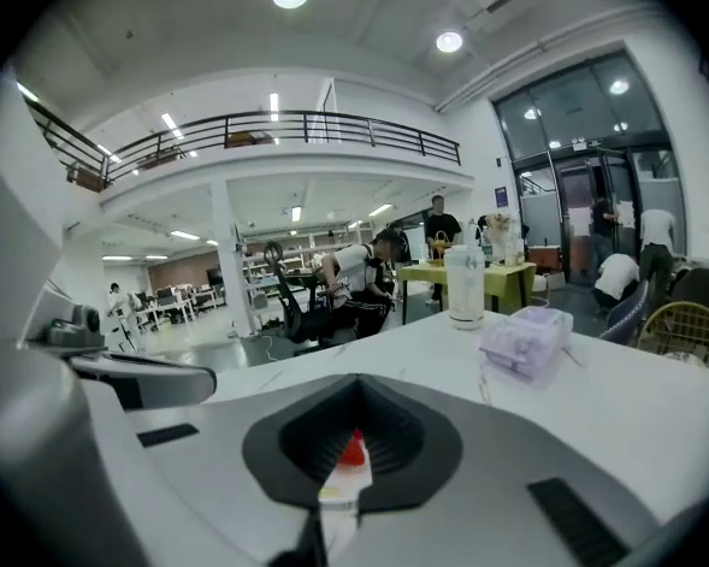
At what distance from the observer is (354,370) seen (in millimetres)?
318

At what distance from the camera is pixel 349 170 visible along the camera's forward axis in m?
2.764

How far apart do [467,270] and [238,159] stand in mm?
3199

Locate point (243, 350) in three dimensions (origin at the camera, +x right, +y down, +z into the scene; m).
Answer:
(-1.420, 0.860, 2.048)

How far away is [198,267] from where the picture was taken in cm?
559.5

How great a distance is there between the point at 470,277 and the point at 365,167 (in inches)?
126.03

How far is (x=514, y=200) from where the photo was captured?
117.40 inches

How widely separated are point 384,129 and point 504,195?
3018 millimetres

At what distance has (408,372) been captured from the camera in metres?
0.285

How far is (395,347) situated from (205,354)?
286.9 cm

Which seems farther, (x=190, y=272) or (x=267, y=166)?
(x=190, y=272)

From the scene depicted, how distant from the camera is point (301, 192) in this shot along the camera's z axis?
12.332 ft

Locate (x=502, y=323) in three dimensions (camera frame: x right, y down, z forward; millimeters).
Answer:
(246, 66, 249)

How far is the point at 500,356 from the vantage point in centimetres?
22.9

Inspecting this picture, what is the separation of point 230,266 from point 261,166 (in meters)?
1.553

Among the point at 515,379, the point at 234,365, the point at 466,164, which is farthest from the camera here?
the point at 466,164

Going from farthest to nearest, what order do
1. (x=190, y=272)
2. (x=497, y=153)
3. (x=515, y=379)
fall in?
(x=190, y=272), (x=497, y=153), (x=515, y=379)

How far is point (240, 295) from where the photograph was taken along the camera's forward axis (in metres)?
2.352

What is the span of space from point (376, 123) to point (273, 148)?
2231mm

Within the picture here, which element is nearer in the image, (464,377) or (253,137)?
(464,377)

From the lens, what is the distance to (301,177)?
2.742 metres

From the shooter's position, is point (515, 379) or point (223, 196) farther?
point (223, 196)

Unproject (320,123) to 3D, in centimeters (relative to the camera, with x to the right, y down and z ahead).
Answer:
(-63.7, -297.0, 271.1)
